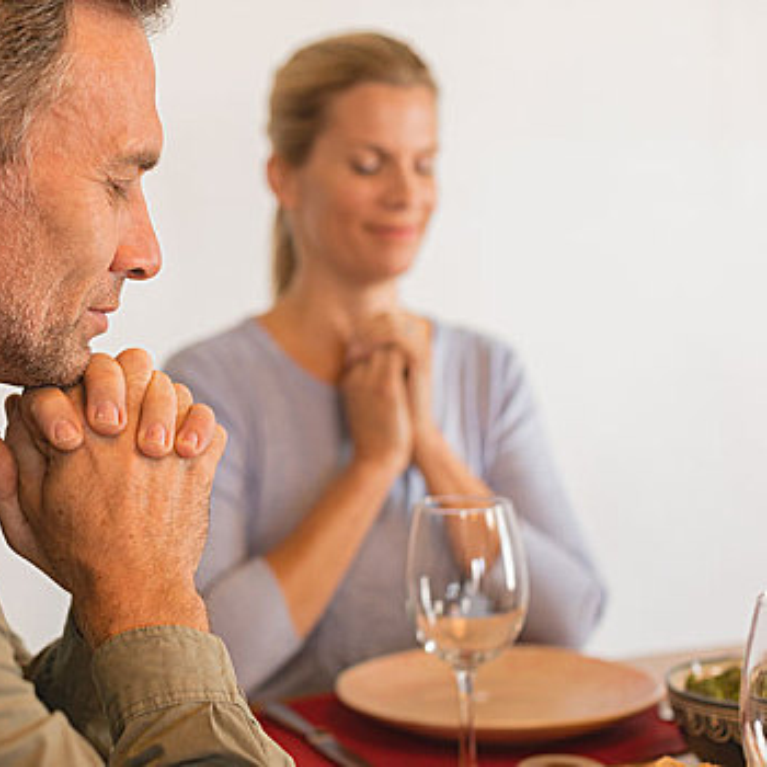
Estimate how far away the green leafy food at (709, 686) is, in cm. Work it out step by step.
Edges: (684, 684), (740, 684)
True size ≈ 5.0 cm
Size in the image = 740 - 684 = 56 px
Focal length ≈ 1330 px
Depth = focal length · true size / size in the image = 1330 · 5.0 / 56 = 118.8 cm
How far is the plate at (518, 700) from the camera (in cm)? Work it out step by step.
Edges: (334, 694), (663, 694)
True size ≈ 34.1 cm
Size in the image = 663 - 334 = 329 px
Depth = focal length · true size / size in the image = 1330 · 34.1 / 329 = 137.9 cm
